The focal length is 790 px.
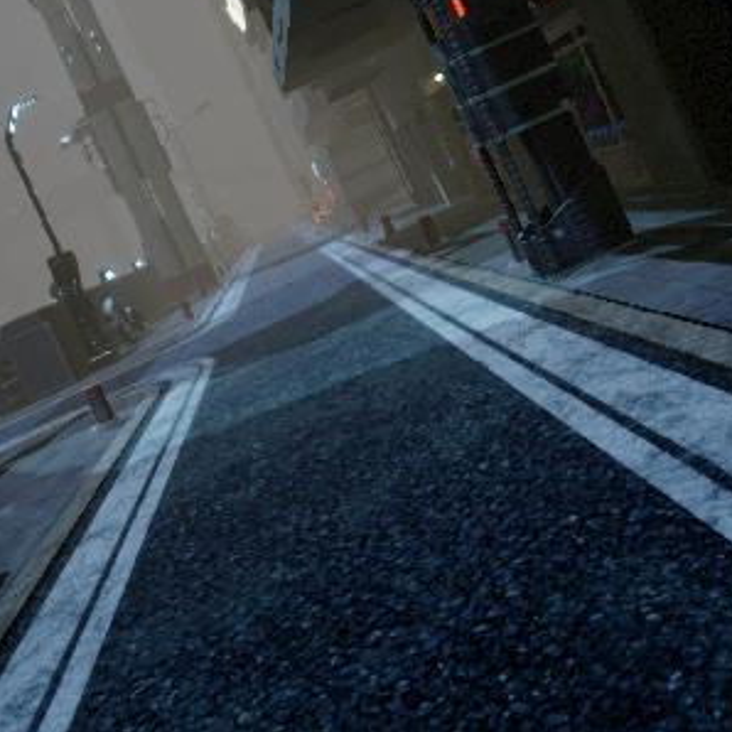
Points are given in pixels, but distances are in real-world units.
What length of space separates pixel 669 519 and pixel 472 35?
17.1ft

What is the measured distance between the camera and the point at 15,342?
1844 cm

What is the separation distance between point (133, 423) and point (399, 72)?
12024 millimetres

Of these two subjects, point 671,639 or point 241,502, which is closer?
point 671,639

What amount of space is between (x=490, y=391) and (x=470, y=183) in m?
12.5

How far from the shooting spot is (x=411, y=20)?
14.3m

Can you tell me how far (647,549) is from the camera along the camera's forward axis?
3.22 metres

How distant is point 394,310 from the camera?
32.7ft

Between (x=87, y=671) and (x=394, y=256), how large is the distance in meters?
11.8

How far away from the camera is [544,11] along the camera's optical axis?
32.4 ft

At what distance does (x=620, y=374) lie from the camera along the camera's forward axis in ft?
16.1

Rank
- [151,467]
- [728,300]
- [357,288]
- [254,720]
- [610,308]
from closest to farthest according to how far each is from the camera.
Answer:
[254,720]
[728,300]
[610,308]
[151,467]
[357,288]

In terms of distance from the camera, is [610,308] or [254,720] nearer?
[254,720]

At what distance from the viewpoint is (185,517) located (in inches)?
233

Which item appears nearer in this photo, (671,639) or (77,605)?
(671,639)

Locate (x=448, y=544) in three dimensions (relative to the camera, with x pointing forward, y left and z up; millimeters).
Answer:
(3910, -364, -771)

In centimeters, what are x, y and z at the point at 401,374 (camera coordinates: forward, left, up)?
(700, -29, -1)

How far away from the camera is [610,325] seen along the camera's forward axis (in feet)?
18.8

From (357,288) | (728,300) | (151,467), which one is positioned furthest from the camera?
(357,288)

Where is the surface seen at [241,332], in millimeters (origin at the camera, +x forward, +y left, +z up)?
(14402, 2291, 693)

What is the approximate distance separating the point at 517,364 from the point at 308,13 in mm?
6593

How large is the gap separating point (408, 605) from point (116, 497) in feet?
14.6

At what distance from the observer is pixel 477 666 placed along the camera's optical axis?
9.93ft
